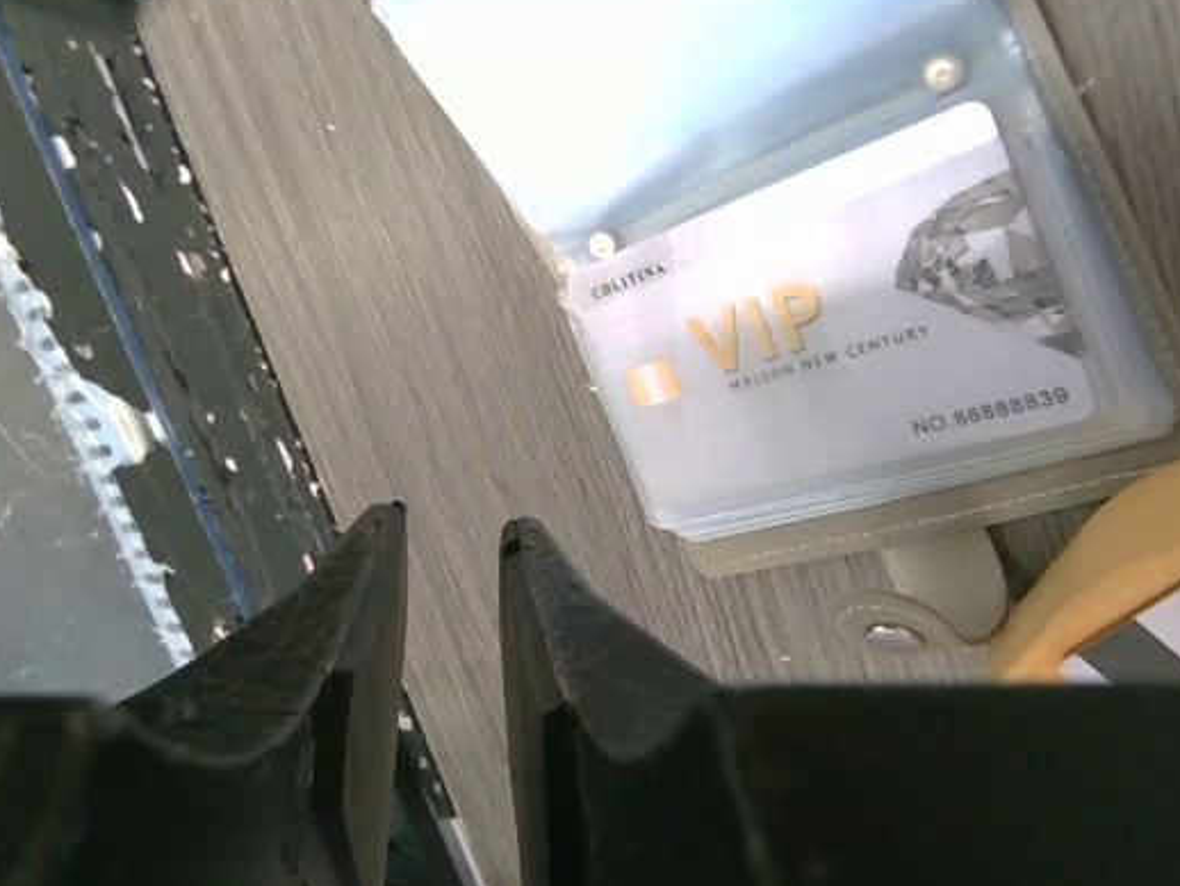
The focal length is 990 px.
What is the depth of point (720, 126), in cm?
18.1
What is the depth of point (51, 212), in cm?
32.9
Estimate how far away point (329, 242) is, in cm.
26.3
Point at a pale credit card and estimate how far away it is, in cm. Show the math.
Location: (832, 347)
Edge pixels: (620, 438), (1048, 257)
Size in pixels = √((1048 - 620)² + (438 - 257)²) = 465 px
True size ≈ 8.7 cm
Depth = focal length · true size / size in pixels = 990 · 8.7 / 465 = 18.5 cm
